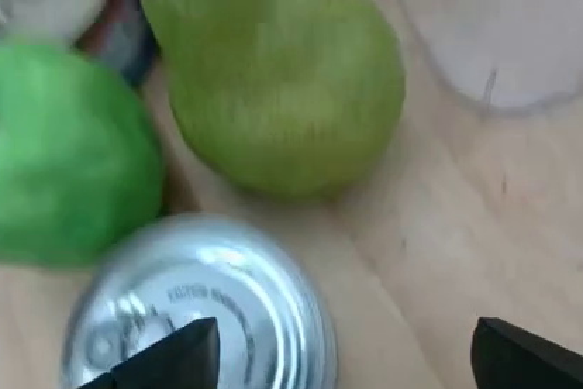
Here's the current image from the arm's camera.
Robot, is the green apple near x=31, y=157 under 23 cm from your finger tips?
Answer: yes
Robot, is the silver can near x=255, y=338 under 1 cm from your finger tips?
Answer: no
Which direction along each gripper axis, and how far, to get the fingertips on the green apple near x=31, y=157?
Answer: 9.1 cm left; 3.5 cm up; 4.2 cm forward
